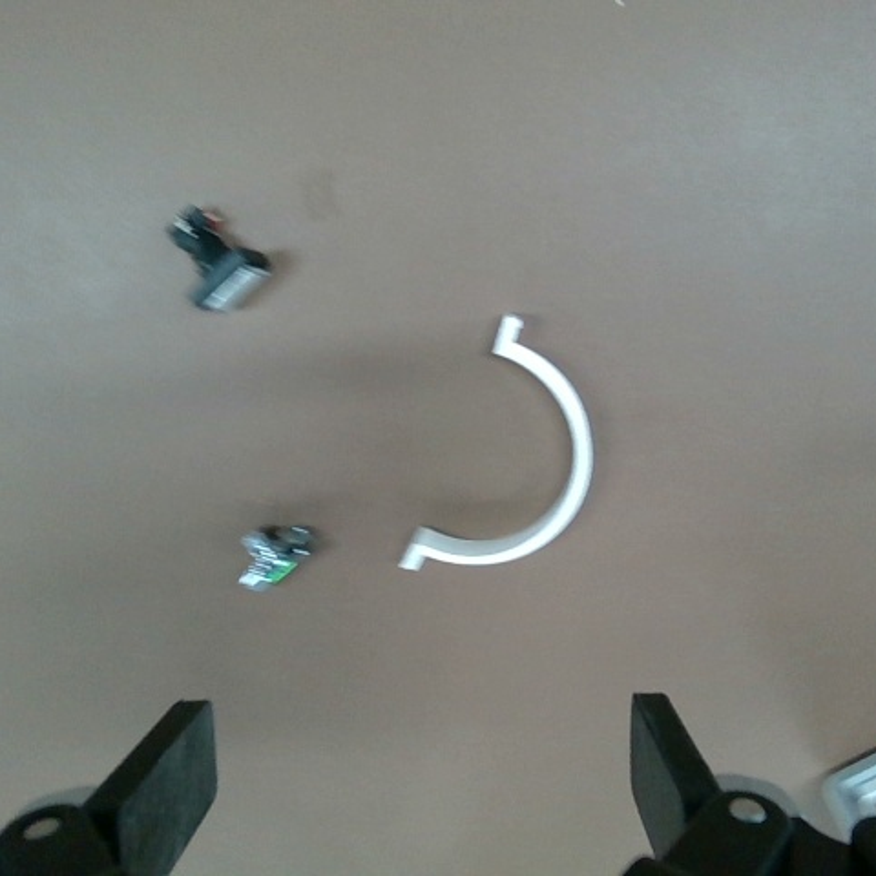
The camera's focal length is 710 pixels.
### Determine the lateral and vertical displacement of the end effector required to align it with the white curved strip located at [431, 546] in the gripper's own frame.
left: 1.9 centimeters and down: 4.0 centimeters

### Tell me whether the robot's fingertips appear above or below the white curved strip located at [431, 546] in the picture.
below

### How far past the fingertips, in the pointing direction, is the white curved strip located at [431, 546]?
34.0 centimeters

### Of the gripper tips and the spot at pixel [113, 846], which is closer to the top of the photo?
the gripper tips

